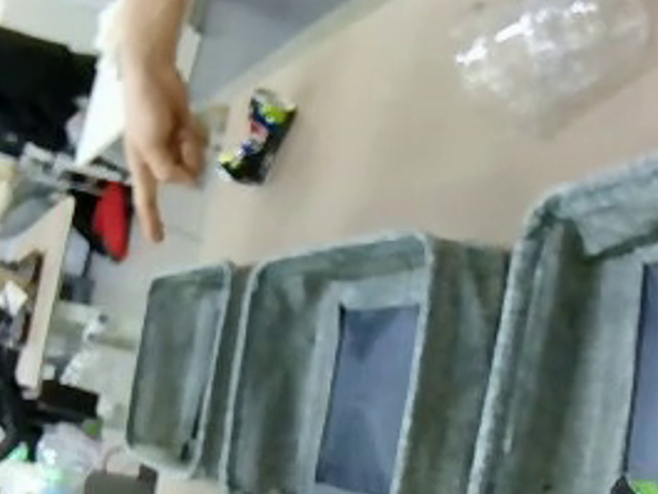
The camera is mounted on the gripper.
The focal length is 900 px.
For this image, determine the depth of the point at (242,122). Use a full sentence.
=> The estimated depth of the point at (242,122) from the camera is 1.215 meters.
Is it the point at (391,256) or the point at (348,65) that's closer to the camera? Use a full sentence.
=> Between the point at (391,256) and the point at (348,65), the lens is nearest to the point at (391,256).
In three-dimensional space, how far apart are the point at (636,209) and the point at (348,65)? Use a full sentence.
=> distance from the point at (636,209) to the point at (348,65) is roughly 0.546 meters
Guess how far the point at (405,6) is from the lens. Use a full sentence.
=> The camera is separated from the point at (405,6) by 0.864 meters.
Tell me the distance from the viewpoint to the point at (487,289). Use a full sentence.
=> The camera sees the point at (487,289) at a depth of 0.581 meters.
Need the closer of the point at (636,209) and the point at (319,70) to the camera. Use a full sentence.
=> Between the point at (636,209) and the point at (319,70), the lens is nearest to the point at (636,209).
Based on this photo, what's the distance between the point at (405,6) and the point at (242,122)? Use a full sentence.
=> The Euclidean distance from the point at (405,6) to the point at (242,122) measures 0.406 meters.
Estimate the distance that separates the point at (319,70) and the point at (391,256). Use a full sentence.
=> The actual distance between the point at (319,70) and the point at (391,256) is close to 0.398 meters.
